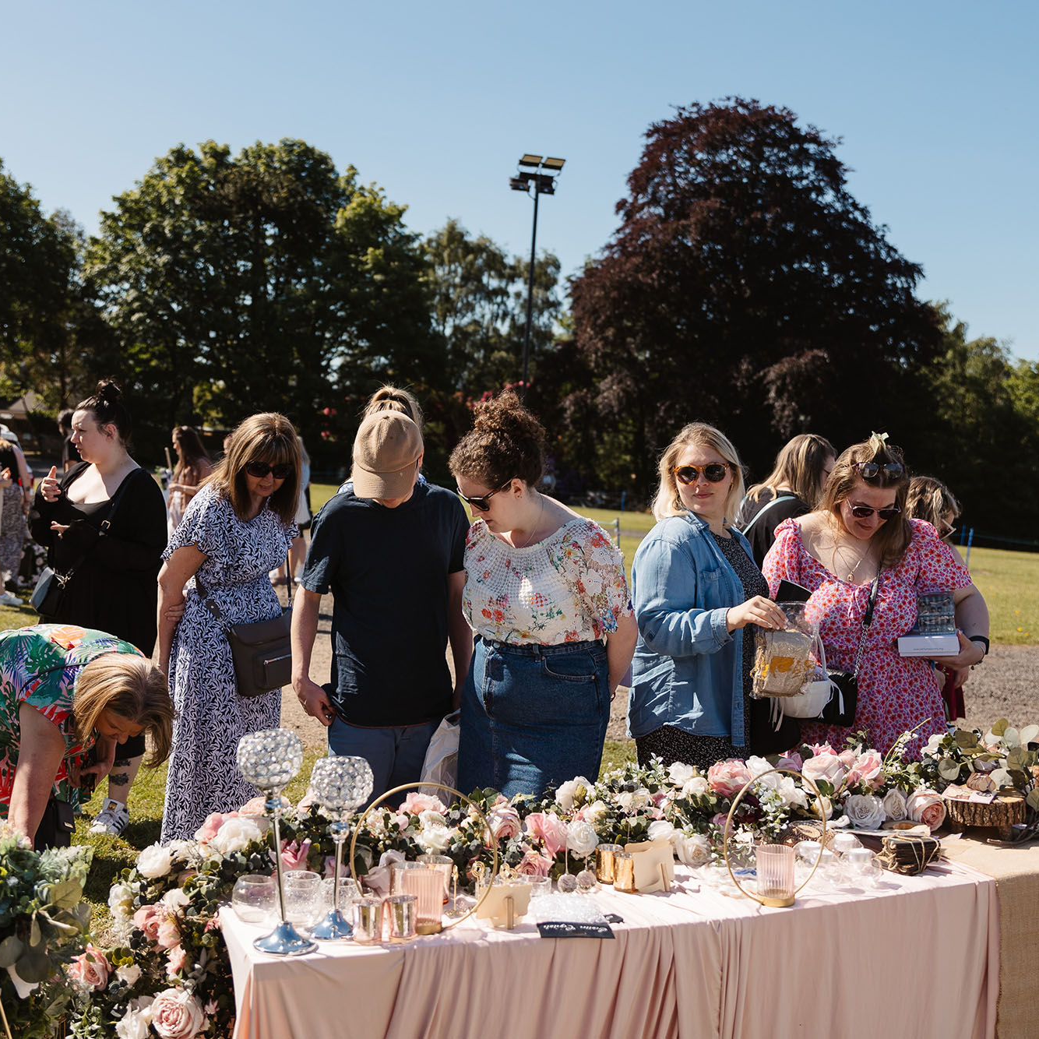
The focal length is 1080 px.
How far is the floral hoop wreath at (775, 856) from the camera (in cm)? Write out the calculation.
Opposite edges: (775, 768), (775, 907)
Real span ≈ 32.6 cm
Span in the image = 907 − 768 = 139 px
Distance = focal length × real span ÷ span in the image = 1080 × 32.6 ÷ 139 = 253.3 cm
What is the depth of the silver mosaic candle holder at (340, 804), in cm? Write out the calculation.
Opposite edges: (347, 756), (321, 939)
Real span ≈ 38.5 cm
Span in the image = √((347 − 321)² + (939 − 756)²) = 185 px
Distance = focal length × real span ÷ span in the image = 1080 × 38.5 ÷ 185 = 224.8 cm
